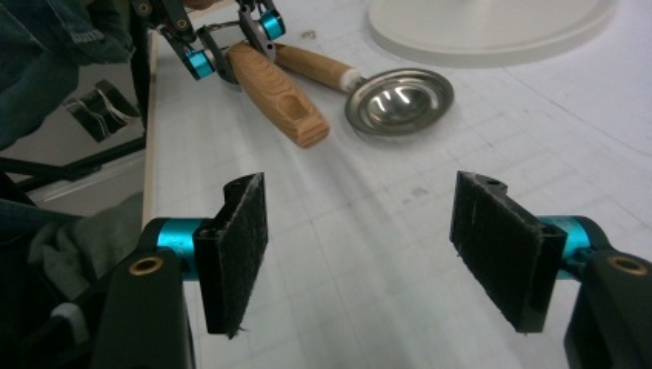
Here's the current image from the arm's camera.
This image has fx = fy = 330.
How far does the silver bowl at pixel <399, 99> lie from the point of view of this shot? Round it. 23 centimeters
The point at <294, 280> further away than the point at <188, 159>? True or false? False
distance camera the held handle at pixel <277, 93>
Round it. 17 centimeters
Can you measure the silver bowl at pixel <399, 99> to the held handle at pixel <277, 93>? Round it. 10 centimeters
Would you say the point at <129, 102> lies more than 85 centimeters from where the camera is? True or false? True
